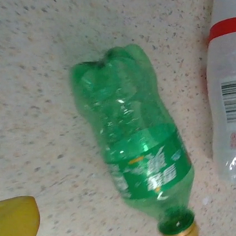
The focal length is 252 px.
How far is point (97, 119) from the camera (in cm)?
17.0
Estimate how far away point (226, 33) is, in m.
0.221
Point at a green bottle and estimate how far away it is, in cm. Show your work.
Position in the image: (141, 153)
Endpoints: (108, 167), (178, 134)
Apparent span = sqrt((178 - 108)**2 + (167 - 134)**2) = 77 px
Actual span ~ 5.4 cm
Depth = focal length * actual span / apparent span = 252 * 5.4 / 77 = 17.7 cm
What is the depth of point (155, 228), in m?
0.233
